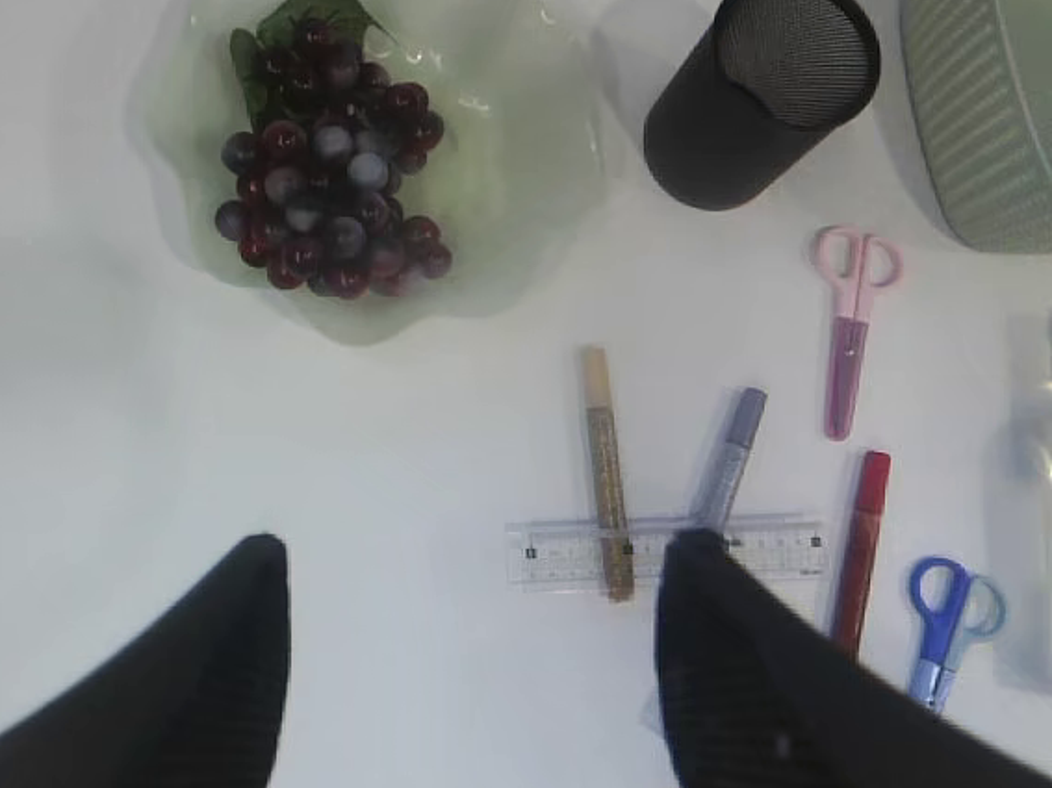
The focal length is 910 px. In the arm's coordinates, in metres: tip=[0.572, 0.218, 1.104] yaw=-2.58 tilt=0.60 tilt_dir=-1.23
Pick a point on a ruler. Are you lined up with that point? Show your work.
Ruler: at (555, 557)
Going straight down, the gripper lands at: (364, 564)
Error right in the image: about 0.096 m
Error up in the image: about 0.004 m
Image right, in the arm's axes = (cos(yaw), sin(yaw)) = (cos(-2.58), sin(-2.58)) = (-0.846, -0.533)
Image up, in the arm's axes = (-sin(yaw), cos(yaw)) = (0.533, -0.846)
Move = error right * image right + error up * image up = 0.096 * (-0.846, -0.533) + 0.004 * (0.533, -0.846) = (-0.079, -0.055) m
Goal = tip + move = (0.572, 0.218) + (-0.079, -0.055) = (0.493, 0.163) m
Length of the move = sqrt((-0.079)^2 + (-0.055)^2) = 0.096 m
Lined up (within 0.02 m)? 0.096 >= 0.02, so no
